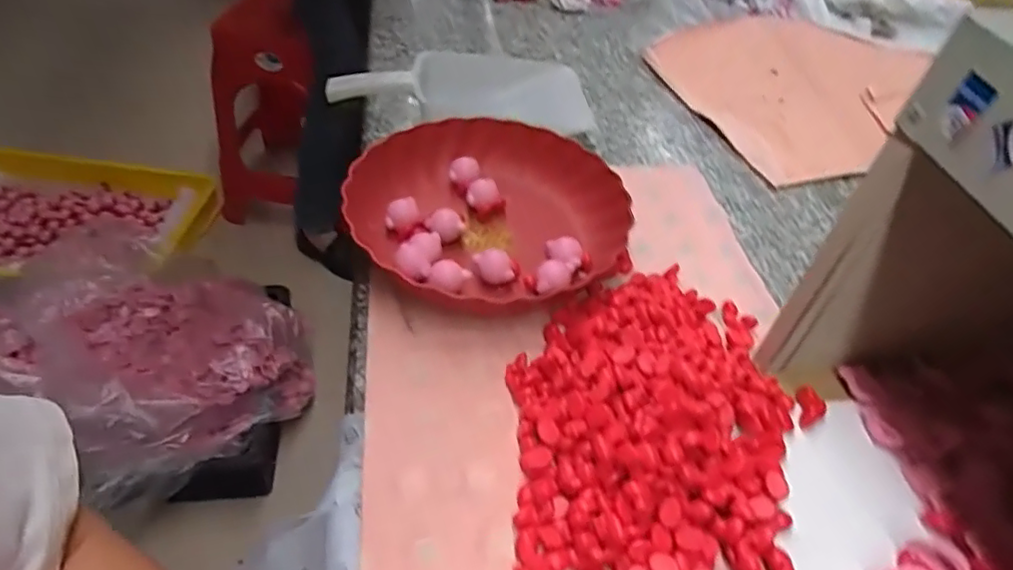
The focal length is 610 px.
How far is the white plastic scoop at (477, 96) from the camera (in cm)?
66.9
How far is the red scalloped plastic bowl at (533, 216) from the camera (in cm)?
54.2
